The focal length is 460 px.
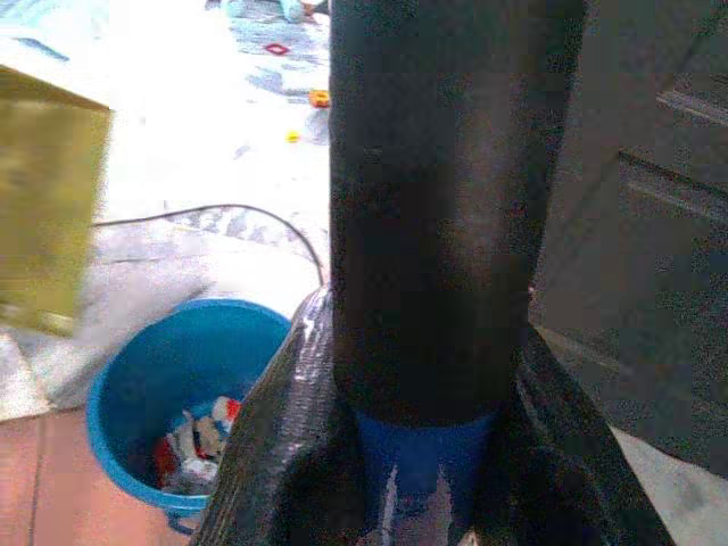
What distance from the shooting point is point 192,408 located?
0.70 m

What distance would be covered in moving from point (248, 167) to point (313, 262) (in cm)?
35.4

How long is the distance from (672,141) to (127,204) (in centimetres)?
102.6

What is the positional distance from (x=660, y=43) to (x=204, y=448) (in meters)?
0.77

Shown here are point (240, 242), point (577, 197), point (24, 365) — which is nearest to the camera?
point (577, 197)

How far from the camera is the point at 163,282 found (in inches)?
35.96

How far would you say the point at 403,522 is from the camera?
6.5 centimetres

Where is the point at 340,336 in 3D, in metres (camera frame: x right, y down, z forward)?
(-0.003, 0.009, 0.061)

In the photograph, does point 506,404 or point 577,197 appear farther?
point 577,197

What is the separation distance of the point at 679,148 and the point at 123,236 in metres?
0.99

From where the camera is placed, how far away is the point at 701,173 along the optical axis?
0.54m

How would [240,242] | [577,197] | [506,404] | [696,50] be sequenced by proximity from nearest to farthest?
[506,404] < [696,50] < [577,197] < [240,242]

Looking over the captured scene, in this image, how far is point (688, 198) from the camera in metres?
0.57

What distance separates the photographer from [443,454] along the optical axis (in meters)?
0.06

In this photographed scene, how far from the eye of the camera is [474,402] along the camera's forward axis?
59 mm

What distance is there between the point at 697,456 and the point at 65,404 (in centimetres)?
112.7

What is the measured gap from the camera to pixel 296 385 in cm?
6.1

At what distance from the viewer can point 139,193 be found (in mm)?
1058

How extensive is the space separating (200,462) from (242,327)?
0.651 ft

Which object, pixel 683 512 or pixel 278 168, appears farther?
pixel 278 168

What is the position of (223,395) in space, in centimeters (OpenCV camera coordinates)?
(-21.9, 19.9, 72.7)

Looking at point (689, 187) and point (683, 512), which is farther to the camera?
point (683, 512)

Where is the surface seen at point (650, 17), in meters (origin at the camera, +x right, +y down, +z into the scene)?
(0.299, -0.262, 0.467)
